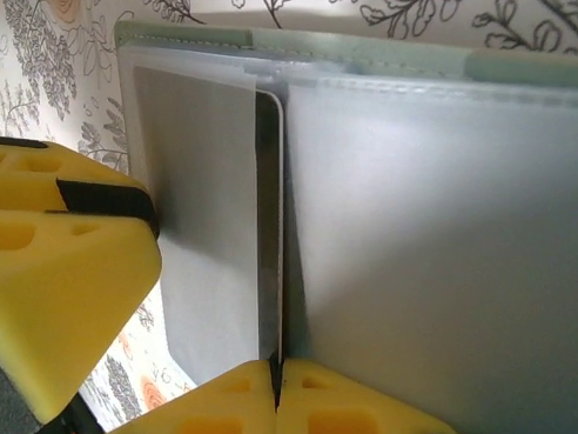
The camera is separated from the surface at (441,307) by 6.7 cm.
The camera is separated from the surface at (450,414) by 7.2 cm.
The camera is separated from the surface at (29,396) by 8.3 cm.
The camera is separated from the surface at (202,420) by 7.0 cm.
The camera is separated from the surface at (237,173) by 9.6 cm.
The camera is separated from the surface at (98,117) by 16.0 cm.
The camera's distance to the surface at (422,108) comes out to 6.1 cm.
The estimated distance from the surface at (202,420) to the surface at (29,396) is 3.7 cm.
